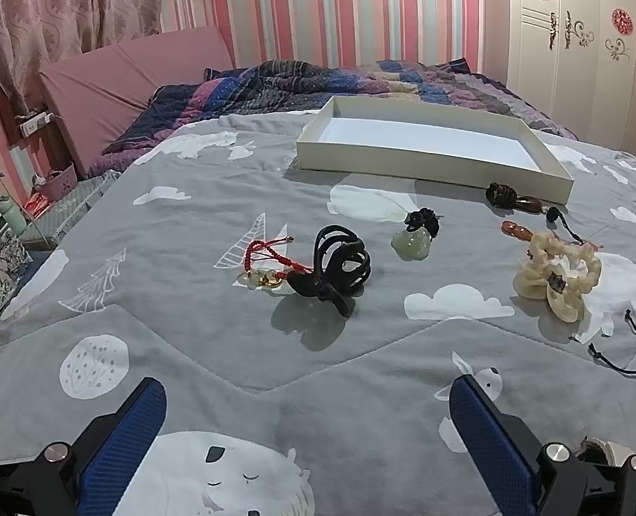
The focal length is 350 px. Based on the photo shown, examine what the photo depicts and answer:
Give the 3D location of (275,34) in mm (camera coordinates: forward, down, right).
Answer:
(2529, -1941, -341)

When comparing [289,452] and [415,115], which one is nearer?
[289,452]

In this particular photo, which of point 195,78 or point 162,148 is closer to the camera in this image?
point 162,148

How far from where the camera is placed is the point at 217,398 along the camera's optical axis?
0.180 meters

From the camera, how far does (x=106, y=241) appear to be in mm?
307

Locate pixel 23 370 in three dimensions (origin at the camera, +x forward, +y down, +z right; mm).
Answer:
(186, 82, -229)

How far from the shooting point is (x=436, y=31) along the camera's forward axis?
2.331 meters

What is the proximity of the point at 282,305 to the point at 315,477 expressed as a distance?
0.118 metres

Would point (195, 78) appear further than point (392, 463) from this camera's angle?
Yes

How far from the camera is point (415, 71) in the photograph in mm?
2121

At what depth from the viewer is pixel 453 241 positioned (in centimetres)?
28.2

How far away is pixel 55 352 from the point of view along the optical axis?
7.90 inches

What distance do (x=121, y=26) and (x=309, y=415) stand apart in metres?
2.217

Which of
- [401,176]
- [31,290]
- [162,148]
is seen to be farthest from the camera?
[162,148]

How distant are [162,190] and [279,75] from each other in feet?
5.564

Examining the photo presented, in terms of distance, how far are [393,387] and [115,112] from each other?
1.799 m

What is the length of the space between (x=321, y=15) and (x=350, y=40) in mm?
329

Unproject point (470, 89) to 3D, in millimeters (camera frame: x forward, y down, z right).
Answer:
(1699, -983, 879)

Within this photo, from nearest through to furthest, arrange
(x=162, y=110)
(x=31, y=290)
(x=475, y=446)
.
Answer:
(x=475, y=446) → (x=31, y=290) → (x=162, y=110)

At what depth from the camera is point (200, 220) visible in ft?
1.058

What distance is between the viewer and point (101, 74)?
1.296 meters

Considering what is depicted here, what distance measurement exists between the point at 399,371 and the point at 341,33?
3.018 metres

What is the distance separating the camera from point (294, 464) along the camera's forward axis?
14.9 centimetres
